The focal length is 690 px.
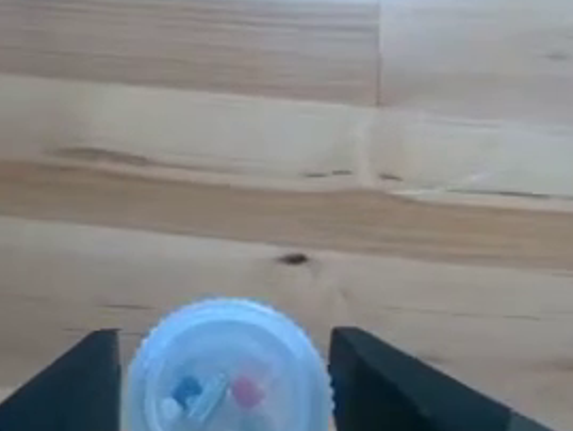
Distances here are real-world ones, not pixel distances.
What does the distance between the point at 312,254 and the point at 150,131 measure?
0.06 meters

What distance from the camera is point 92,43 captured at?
0.21 m

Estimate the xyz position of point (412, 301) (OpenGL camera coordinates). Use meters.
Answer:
(0.031, -0.022, -0.182)

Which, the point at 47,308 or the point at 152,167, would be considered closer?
the point at 47,308

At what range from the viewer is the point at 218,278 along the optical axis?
0.18 metres

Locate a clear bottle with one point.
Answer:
[222,410]

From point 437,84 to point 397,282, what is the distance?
0.06 metres

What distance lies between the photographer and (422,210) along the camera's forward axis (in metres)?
0.19

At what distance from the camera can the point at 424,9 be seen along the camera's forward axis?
0.22m

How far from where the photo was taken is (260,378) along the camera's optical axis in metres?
0.10

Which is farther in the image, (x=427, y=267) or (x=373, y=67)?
(x=373, y=67)

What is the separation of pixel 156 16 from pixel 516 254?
0.12 metres

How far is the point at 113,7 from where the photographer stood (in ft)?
0.69

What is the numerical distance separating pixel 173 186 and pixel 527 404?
0.340 feet

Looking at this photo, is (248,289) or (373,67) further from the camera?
(373,67)

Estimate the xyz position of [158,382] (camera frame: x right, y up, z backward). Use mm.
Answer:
(-19, -25, -99)

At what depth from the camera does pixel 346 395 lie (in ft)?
0.33

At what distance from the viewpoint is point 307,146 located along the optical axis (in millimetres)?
199
